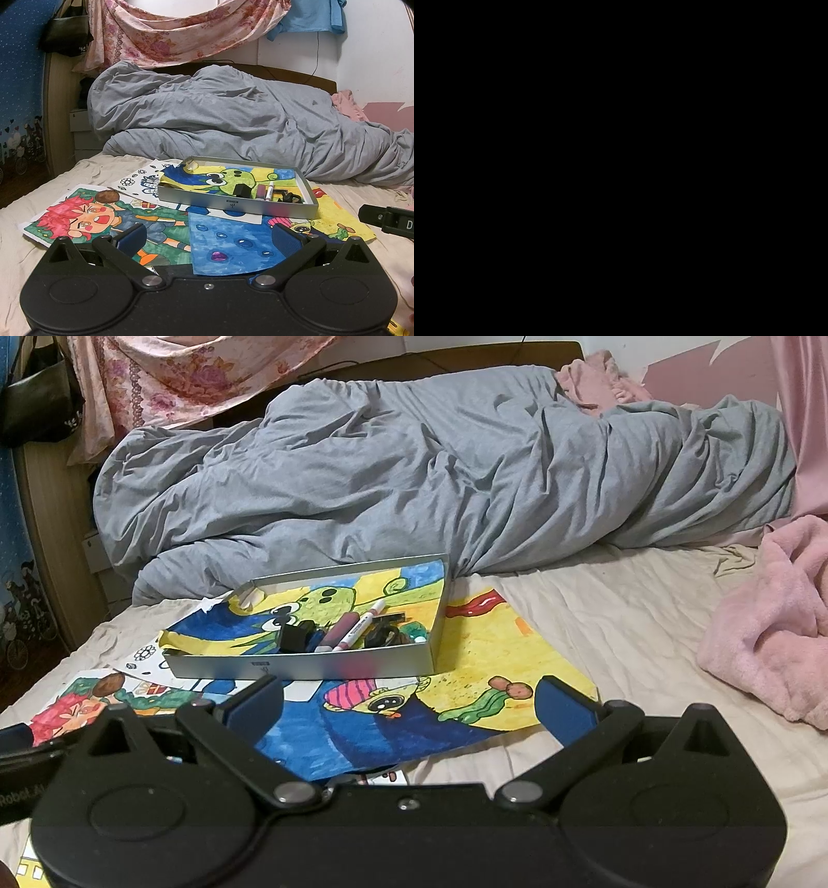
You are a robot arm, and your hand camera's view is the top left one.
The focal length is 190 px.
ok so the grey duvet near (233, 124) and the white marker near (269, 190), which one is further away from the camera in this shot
the grey duvet
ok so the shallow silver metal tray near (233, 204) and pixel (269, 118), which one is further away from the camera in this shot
pixel (269, 118)
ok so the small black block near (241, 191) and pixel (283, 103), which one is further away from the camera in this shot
pixel (283, 103)
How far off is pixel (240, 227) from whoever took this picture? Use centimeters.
about 34.8 cm
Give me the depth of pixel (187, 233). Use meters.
about 0.325 m
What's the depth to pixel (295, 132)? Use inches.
about 24.7 in
